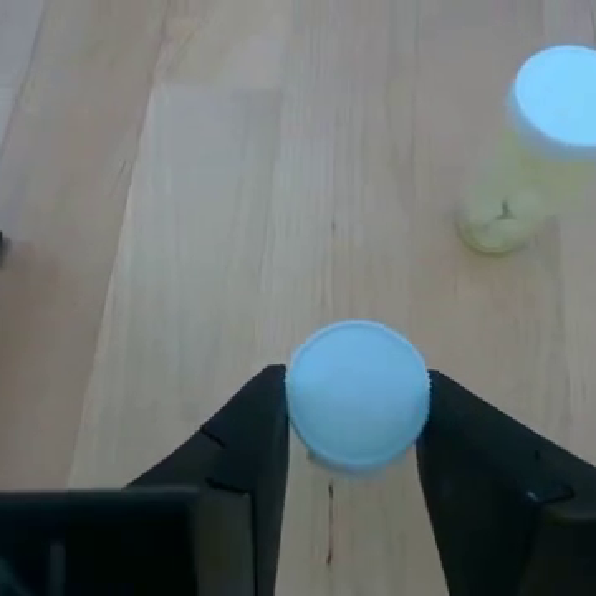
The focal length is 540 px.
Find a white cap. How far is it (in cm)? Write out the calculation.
Position in the image: (356, 381)
Edges: (304, 342), (408, 446)
Size in the image = √((408 - 304)² + (446 - 342)²) = 147 px
Real size ≈ 2.5 cm
Distance = focal length × real size / size in the image = 540 × 2.5 / 147 = 9.2 cm
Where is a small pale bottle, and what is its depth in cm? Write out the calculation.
Position in the image: (573, 93)
Edges: (501, 132), (592, 177)
Size in the image = √((592 - 501)² + (177 - 132)²) = 102 px
Real size ≈ 2.3 cm
Distance = focal length × real size / size in the image = 540 × 2.3 / 102 = 12.2 cm
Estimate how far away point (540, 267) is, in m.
0.167
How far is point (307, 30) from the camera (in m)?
0.196
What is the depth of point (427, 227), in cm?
17.2
